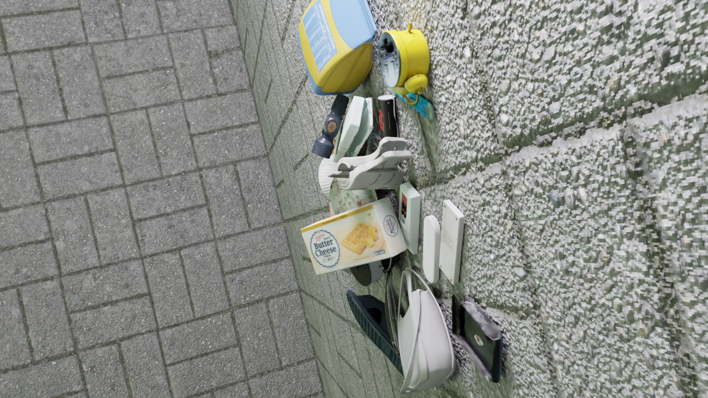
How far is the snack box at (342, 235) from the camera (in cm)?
99.3
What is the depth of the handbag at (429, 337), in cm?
96.4
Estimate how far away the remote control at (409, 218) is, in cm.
93.9
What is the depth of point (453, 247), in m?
0.792
